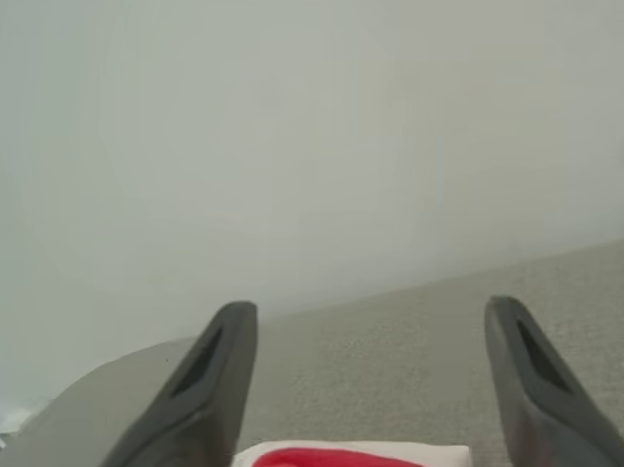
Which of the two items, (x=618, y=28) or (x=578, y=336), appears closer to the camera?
(x=578, y=336)

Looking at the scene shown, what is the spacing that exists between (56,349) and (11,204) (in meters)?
0.224

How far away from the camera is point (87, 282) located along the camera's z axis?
743mm

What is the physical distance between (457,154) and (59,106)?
405 mm

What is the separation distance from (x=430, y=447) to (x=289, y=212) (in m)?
0.371

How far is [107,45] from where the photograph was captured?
22.25 inches

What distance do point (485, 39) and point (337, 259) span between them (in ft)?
0.825

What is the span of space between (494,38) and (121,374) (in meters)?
0.392

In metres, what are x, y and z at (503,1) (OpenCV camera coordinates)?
(0.136, -0.165, 0.404)

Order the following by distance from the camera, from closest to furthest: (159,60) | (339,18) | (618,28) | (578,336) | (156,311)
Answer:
1. (578,336)
2. (618,28)
3. (339,18)
4. (159,60)
5. (156,311)

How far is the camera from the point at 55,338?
32.60 inches

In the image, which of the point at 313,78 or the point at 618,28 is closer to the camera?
the point at 618,28

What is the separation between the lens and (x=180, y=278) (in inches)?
26.65

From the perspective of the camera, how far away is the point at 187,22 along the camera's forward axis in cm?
51.9

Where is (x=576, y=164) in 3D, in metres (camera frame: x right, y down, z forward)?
(0.207, -0.054, 0.436)

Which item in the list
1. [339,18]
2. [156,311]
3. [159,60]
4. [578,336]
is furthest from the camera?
[156,311]

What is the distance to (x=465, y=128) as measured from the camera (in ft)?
1.507

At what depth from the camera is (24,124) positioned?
65.7 centimetres

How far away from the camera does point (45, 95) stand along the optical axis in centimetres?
62.5

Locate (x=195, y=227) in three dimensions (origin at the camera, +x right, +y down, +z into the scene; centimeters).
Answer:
(-12.0, -0.6, 62.9)

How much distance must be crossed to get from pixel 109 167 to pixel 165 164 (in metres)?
0.070

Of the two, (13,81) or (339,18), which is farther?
(13,81)

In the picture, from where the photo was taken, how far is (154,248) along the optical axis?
0.671 meters
